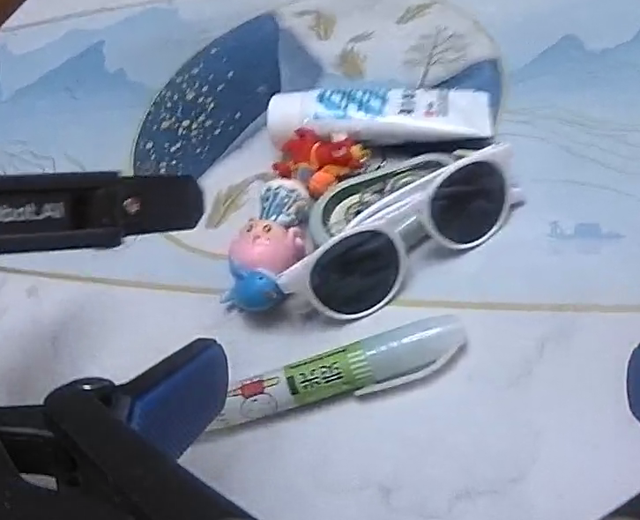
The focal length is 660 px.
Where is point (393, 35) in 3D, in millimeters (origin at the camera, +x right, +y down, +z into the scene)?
(48, -152, 428)

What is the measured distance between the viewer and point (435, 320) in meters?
0.28

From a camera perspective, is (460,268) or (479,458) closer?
(479,458)

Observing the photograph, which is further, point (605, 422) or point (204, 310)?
point (204, 310)

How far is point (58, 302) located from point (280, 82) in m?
0.20

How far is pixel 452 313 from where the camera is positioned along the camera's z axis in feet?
0.97

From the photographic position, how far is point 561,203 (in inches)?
12.31

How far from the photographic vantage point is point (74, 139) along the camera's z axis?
18.37 inches

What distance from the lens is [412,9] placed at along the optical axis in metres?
0.44

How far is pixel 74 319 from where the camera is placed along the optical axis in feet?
1.18

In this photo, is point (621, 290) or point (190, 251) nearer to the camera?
point (621, 290)

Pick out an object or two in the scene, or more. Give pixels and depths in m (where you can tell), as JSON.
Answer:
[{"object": "red toy", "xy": [322, 158], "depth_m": 0.349}, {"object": "round green tin", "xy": [357, 202]}, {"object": "green-labelled marker", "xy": [348, 374], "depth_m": 0.275}, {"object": "white tube", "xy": [381, 112], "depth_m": 0.346}]

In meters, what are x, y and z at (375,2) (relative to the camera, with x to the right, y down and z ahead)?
(0.038, -0.189, 0.459)

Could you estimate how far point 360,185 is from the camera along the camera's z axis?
0.34 metres

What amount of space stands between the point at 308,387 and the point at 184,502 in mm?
211

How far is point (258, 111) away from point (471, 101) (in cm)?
14.0

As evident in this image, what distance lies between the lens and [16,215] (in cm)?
16.5

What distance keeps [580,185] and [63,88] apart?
0.42m
